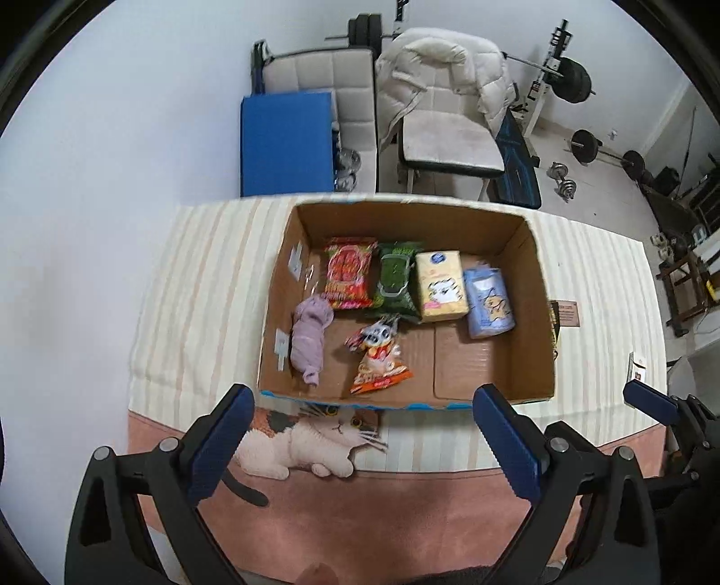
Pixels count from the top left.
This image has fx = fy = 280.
Of the spot at pixel (411,324) and the spot at pixel (546,371), nearest the camera position is the spot at pixel (546,371).
The Euclidean distance from the spot at pixel (510,150) to the spot at pixel (546,371) measures 151.5 centimetres.
Measured from the camera, the closer of the spot at pixel (565,239) and the spot at pixel (222,507) is the spot at pixel (222,507).
The spot at pixel (510,150) appears at a camera distance of 124.0 centimetres.
Of the spot at pixel (572,205) and the spot at pixel (285,494), the shallower in depth is the spot at pixel (285,494).
The vector from the spot at pixel (222,507) to the spot at pixel (565,239) has a length of 78.7 centimetres.
